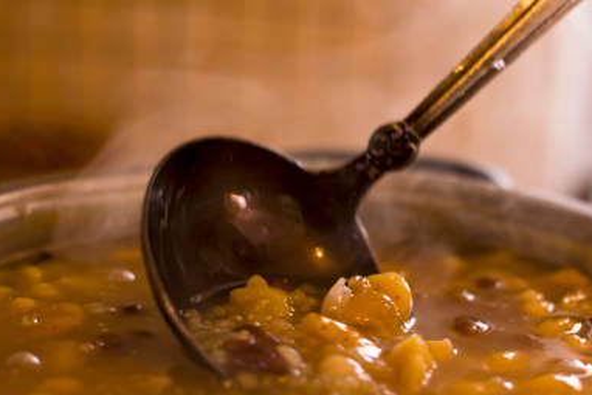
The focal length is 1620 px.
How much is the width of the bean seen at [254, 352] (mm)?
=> About 11 mm, judging by the image.
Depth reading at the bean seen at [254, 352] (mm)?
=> It's roughly 404 mm from the lens.
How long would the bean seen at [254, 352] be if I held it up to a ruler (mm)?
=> My estimate is 17 mm.
